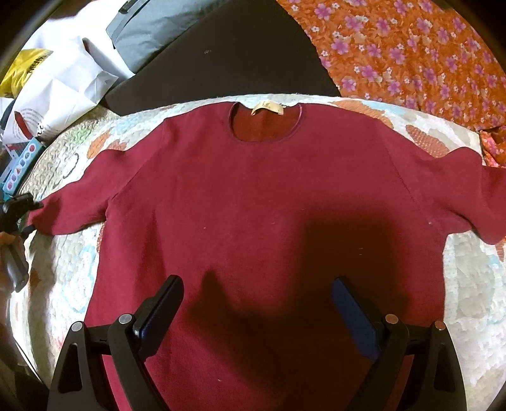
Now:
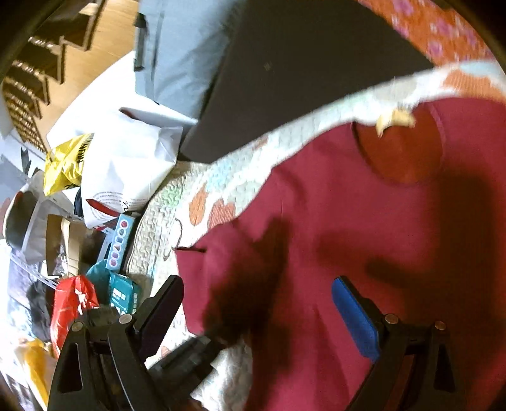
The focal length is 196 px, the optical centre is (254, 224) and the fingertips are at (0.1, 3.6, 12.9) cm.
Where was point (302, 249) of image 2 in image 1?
[160, 171]
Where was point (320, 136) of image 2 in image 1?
[208, 105]
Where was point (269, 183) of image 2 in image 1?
[157, 129]
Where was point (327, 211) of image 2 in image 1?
[188, 149]
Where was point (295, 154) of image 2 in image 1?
[185, 112]
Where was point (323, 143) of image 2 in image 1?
[208, 110]
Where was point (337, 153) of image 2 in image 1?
[214, 118]
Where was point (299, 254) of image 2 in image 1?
[156, 174]
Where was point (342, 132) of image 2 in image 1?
[225, 106]
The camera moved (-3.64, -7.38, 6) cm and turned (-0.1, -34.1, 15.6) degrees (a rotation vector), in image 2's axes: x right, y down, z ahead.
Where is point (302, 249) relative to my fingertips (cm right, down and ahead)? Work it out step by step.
Match in image 1: (160, 171)
Lens distortion: significant, but it mostly cancels in the depth
Without the rotation = (160, 171) rotated by (0.1, 34.1, -15.6) degrees = (272, 185)
Parallax in y = 185 - 249 = -64 px
Pixels from centre = 185 - 224 = -39 px
Depth = (focal length * move down - pixels from centre * move ahead) / parallax = (196 * (-7.38) - (-39) * 6) / (-64) = (-1446.48 - (-234)) / (-64) = -1212.48 / (-64) = 18.9 cm
Right of the camera = (x - centre x) * depth / focal length = (302 - 254) * 18.9 / 196 = 4.6 cm
Down from the camera = (y - centre y) * depth / focal length = (249 - 224) * 18.9 / 196 = 2.4 cm
Offset = (right, down, depth) - fingertips = (4.6, 2.4, 18.9) - (0.1, 3.6, 12.9) = (4.5, -1.2, 6.0) cm
Between the fingers? no
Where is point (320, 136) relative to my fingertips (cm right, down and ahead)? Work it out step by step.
Match in image 1: (208, 105)
Lens distortion: too large to triangulate
Depth by eye ≈ 19.9 cm
Right of the camera ≈ 7.6 cm
Down from the camera ≈ -10.1 cm
Offset = (right, down, depth) - fingertips = (7.6, -10.1, 19.9) - (0.1, 3.6, 12.9) = (7.5, -13.7, 7.0) cm
Between the fingers? no
